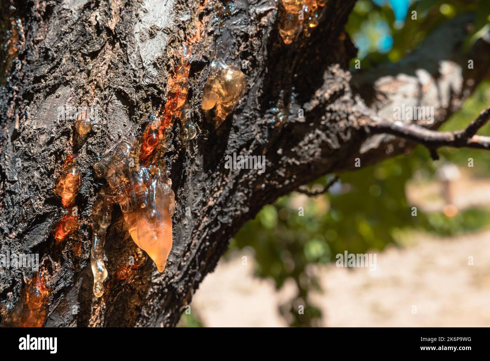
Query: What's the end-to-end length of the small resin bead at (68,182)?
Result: 2.2cm
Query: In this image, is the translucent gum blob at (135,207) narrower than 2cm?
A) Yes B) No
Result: B
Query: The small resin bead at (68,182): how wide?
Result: 0.9cm
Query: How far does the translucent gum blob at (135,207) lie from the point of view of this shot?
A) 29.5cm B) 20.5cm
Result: A
